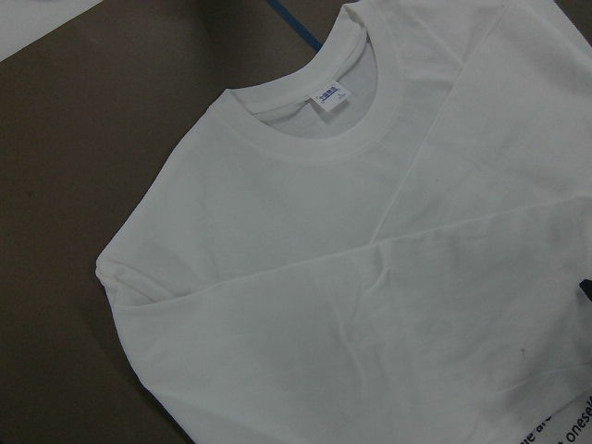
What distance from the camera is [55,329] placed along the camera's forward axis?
1.032 feet

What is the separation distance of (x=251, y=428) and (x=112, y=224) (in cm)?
18.8

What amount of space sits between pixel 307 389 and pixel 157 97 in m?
0.273

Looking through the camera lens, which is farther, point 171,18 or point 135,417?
point 171,18

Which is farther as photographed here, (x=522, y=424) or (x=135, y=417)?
(x=522, y=424)

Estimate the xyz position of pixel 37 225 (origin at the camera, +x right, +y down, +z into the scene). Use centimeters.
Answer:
(-20.2, 0.0, 33.4)

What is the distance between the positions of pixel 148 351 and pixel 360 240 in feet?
0.606

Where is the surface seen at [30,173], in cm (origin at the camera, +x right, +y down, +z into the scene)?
(-21.4, -4.1, 34.5)

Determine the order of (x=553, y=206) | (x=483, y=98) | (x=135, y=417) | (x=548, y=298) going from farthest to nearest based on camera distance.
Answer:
1. (x=483, y=98)
2. (x=553, y=206)
3. (x=548, y=298)
4. (x=135, y=417)

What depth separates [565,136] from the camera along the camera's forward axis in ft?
1.331

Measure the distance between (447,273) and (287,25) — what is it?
0.272 m

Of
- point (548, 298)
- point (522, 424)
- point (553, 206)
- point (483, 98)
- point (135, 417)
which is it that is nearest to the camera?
point (135, 417)

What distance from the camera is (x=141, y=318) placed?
321mm

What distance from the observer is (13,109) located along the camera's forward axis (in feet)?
1.173

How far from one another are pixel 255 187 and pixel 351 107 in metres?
0.117

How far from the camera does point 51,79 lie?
36.9 cm

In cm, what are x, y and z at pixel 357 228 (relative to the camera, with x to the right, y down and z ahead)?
(5.1, 0.4, 36.1)

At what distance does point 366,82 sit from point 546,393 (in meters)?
0.304

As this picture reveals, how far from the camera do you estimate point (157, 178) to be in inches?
13.88

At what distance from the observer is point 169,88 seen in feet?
1.242

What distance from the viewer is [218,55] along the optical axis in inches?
15.47

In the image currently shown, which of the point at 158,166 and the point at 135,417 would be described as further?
the point at 158,166

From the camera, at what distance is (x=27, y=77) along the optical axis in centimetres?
36.7
